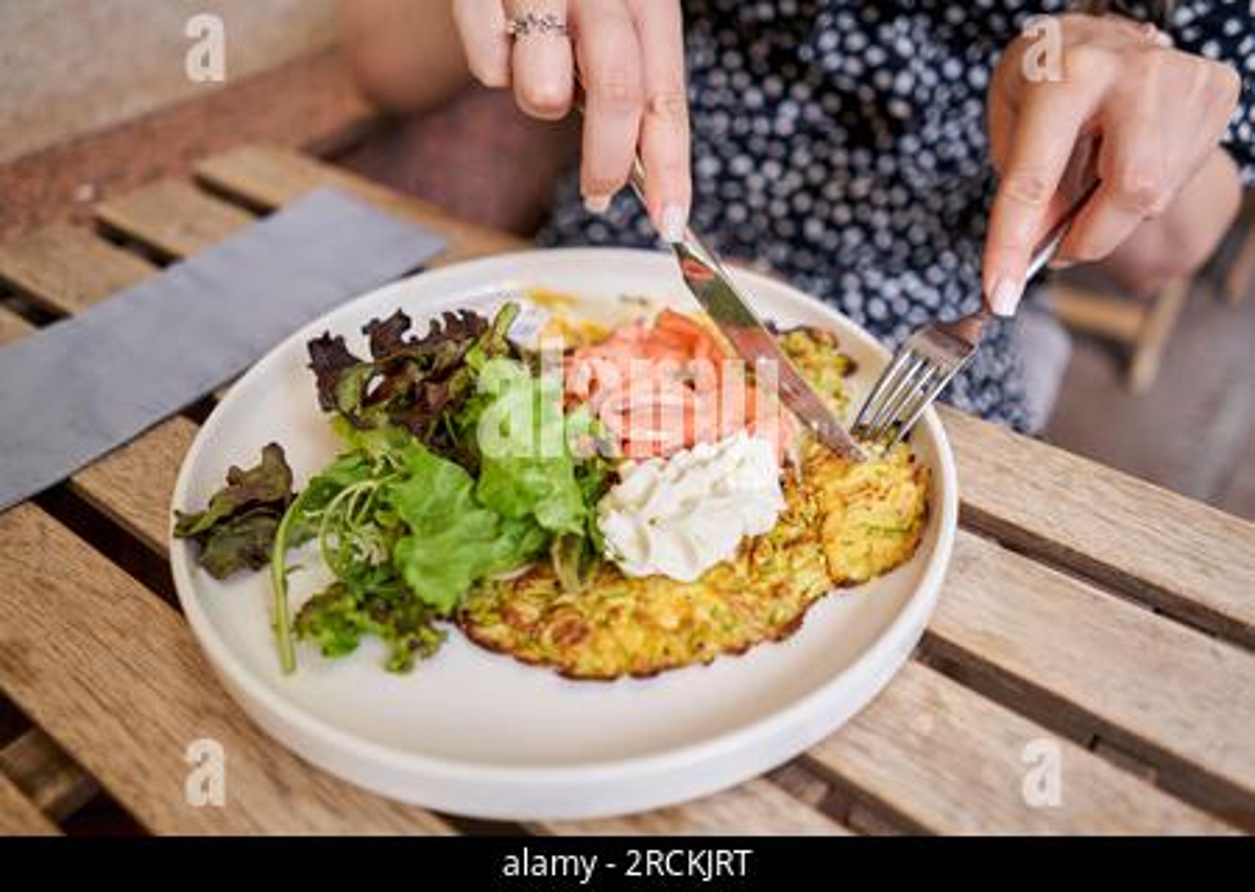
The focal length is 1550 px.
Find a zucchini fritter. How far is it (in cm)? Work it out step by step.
Location: (732, 592)
Opposite edges: (486, 648), (927, 469)
Size in pixels = sqrt((927 - 486)^2 + (648 - 469)^2) = 476 px
Real size: about 16.1 cm
Distance = focal length * real size / size in pixels = 1550 * 16.1 / 476 = 52.4 cm
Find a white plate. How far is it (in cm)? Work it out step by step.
Location: (506, 701)
Opposite edges: (177, 561), (907, 656)
Size in pixels = sqrt((907 - 177)^2 + (656 - 561)^2) = 736 px
Real size: about 23.6 cm
Distance = focal length * real size / size in pixels = 1550 * 23.6 / 736 = 49.7 cm
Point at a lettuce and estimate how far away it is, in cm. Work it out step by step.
Location: (525, 450)
Opposite edges: (495, 360), (556, 533)
Size in pixels = sqrt((556 - 495)^2 + (533 - 360)^2) = 183 px
Real size: about 6.2 cm
Distance = focal length * real size / size in pixels = 1550 * 6.2 / 183 = 52.5 cm
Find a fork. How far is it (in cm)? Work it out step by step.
Location: (941, 355)
Opposite edges: (860, 441), (1097, 182)
Size in pixels = sqrt((1097 - 860)^2 + (441 - 182)^2) = 351 px
Real size: about 13.2 cm
Distance = focal length * real size / size in pixels = 1550 * 13.2 / 351 = 58.3 cm
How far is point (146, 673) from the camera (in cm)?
51.7
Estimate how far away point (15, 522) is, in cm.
57.9
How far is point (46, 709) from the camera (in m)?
0.51
